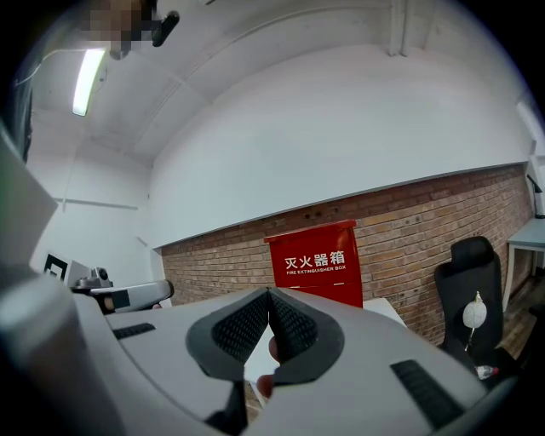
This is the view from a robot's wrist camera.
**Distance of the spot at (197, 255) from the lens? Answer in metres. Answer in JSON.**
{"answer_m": 1.342}

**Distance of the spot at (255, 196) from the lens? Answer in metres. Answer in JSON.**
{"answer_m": 0.880}

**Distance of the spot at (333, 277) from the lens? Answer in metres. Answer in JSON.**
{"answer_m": 0.416}

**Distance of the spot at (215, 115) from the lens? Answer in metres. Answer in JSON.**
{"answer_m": 1.170}

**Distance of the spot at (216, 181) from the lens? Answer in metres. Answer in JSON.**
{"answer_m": 1.049}

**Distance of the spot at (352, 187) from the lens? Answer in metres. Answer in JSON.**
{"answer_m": 0.643}

